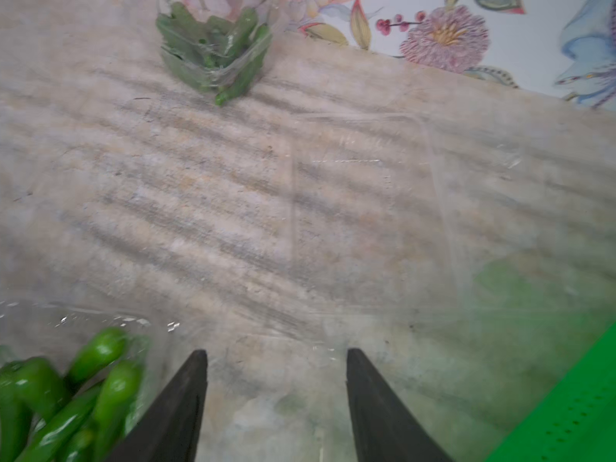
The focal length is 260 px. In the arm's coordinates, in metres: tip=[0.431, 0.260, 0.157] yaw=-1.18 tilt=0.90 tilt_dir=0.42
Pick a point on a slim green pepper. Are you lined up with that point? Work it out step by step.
Slim green pepper: at (44, 393)
Where the gripper would land if it went straight down: (281, 357)
Gap right in the picture: about -0.163 m
Gap up in the picture: about -0.023 m
Picture right, in the arm's axes = (cos(yaw), sin(yaw)) = (cos(-1.18), sin(-1.18)) = (0.381, -0.925)
Picture up, in the arm's axes = (-sin(yaw), cos(yaw)) = (0.925, 0.381)
Move = gap right * picture right + gap up * picture up = -0.163 * (0.381, -0.925) + (-0.023) * (0.925, 0.381) = (-0.083, 0.142) m
New position = tip + move = (0.431, 0.260) + (-0.083, 0.142) = (0.348, 0.402) m
Distance to move = sqrt((-0.083)^2 + 0.142^2) = 0.164 m
Lined up (within 0.02 m)? 0.164 >= 0.02, so no
